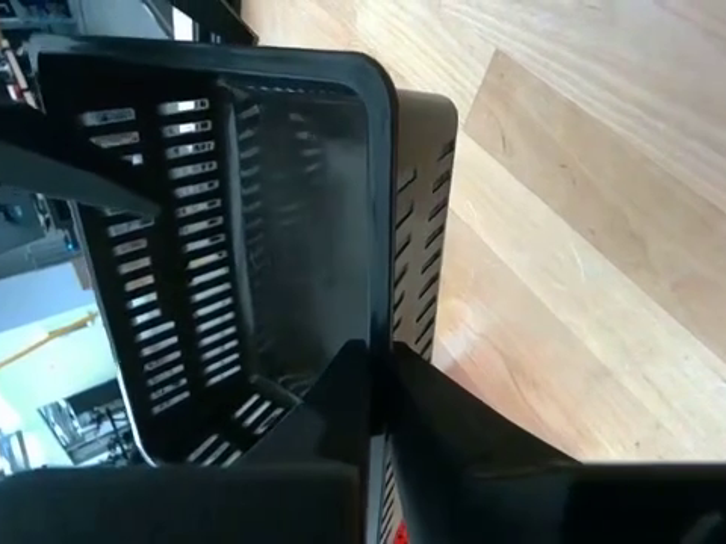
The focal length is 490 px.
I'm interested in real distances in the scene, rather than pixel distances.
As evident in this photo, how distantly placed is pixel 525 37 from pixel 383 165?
0.619 feet

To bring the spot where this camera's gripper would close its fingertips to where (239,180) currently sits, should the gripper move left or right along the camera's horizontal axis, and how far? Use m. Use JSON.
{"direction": "left", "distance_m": 0.053}

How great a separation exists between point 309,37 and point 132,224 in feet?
0.873

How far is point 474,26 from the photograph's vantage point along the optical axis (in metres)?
0.253

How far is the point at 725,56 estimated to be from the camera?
0.574 ft

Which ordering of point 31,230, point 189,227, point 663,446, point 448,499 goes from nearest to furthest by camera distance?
point 448,499, point 189,227, point 663,446, point 31,230

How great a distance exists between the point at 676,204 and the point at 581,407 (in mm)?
125

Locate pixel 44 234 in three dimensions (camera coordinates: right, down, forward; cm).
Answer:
(-252.3, -29.4, 374.3)

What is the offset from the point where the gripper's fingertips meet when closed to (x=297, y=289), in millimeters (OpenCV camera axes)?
(-31, -13, 83)

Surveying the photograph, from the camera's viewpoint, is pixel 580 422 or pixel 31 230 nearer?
pixel 580 422

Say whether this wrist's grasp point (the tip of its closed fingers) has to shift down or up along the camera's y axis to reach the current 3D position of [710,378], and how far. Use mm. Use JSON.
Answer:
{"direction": "down", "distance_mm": 25}

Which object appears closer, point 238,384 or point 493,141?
point 238,384

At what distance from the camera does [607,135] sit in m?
0.216

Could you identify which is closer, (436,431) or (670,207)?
(436,431)

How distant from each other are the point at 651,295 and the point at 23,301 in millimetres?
4459

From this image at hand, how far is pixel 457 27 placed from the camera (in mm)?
262

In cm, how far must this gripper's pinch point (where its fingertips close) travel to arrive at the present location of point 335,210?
7.3

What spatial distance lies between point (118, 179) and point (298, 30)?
0.313 m

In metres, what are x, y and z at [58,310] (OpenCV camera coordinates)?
(-2.494, 0.315, 3.868)

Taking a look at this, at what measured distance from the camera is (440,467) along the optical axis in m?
0.067

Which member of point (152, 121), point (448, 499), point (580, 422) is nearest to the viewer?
point (448, 499)

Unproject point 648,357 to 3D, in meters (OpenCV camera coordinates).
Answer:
(0.133, 0.040, 0.234)

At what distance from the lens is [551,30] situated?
0.221m

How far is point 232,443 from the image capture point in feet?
0.669

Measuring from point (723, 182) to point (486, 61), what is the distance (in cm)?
12.3

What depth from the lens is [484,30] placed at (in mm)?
249

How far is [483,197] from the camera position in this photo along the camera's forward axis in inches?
11.22
